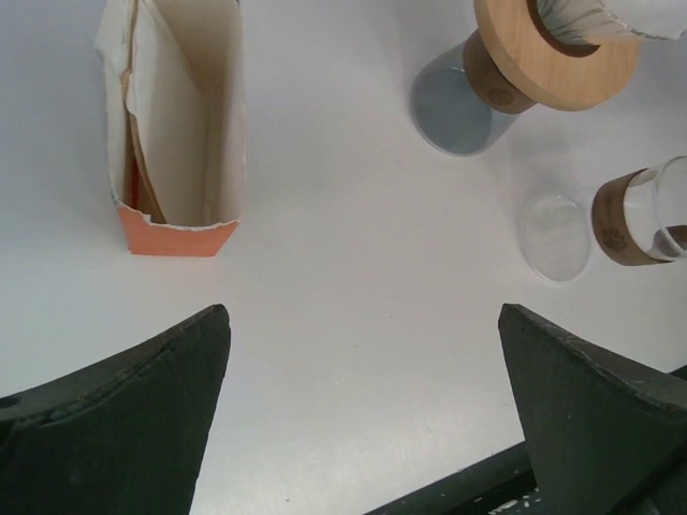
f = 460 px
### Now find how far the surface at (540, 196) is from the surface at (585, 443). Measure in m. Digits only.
0.379

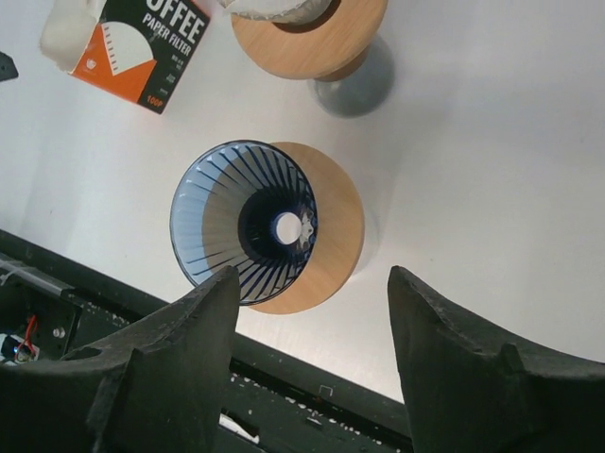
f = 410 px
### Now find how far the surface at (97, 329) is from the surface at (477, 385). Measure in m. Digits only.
0.543

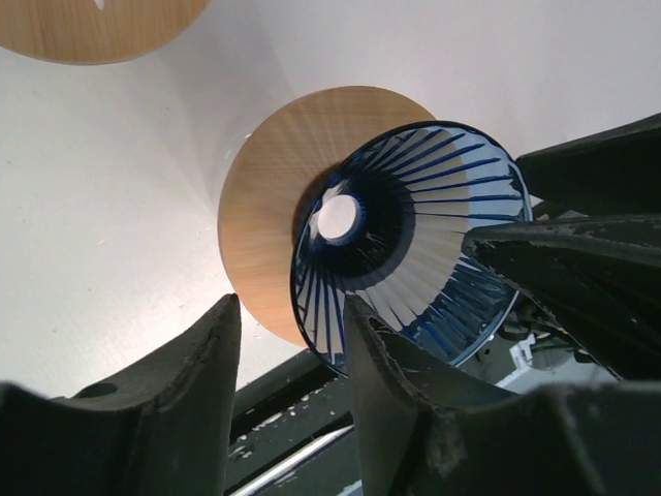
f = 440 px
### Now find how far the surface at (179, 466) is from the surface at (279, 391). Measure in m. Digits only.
0.328

